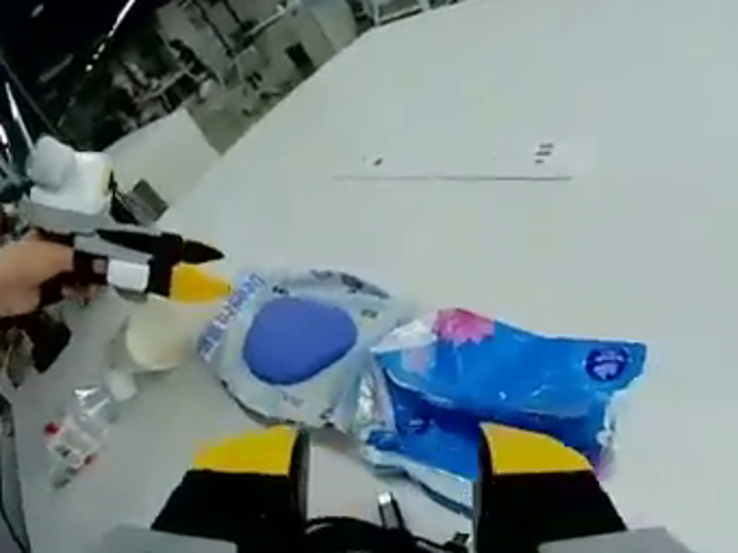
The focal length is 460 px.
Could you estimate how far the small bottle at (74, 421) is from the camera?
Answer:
36 centimeters
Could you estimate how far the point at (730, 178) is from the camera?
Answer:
23 centimeters
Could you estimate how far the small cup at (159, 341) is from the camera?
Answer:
41 centimeters
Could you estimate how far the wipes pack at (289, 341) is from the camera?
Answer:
34 centimeters
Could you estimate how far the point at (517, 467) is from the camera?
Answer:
9 centimeters
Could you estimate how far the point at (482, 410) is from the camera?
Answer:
20 centimeters
